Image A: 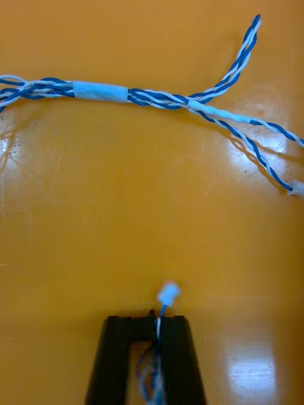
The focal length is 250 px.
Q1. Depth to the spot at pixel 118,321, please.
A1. Depth: 3.8 inches.

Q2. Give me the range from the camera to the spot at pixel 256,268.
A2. That's 4.1 inches.

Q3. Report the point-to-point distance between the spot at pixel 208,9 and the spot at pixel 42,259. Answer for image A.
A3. 4.6 inches

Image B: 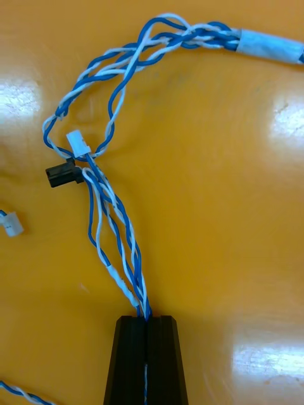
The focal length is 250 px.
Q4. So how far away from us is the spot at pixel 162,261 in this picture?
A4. Maybe 3.8 inches.

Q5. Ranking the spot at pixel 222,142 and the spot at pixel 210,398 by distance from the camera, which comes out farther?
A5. That would be the spot at pixel 210,398.

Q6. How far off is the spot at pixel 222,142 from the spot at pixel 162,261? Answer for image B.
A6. Straight line: 1.9 inches.

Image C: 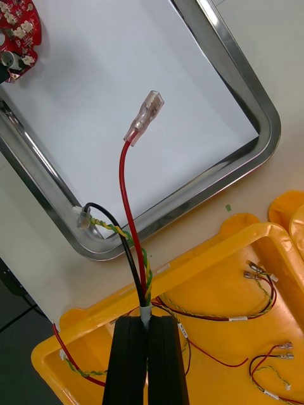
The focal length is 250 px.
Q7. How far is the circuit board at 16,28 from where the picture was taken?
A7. Around 10.2 inches.

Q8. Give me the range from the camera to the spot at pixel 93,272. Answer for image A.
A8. Maybe 4.0 inches.

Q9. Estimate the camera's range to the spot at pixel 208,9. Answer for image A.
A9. The spot at pixel 208,9 sits about 3.7 inches away.

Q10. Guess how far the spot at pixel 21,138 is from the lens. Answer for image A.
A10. 3.8 inches.

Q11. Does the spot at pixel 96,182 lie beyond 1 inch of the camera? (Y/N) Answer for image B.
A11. Y

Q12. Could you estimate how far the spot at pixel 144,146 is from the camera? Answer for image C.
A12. That's 11.2 inches.

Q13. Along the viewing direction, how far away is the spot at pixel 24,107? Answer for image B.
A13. Estimated at 3.4 inches.

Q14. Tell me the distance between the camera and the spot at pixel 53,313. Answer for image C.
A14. Around 13.4 inches.

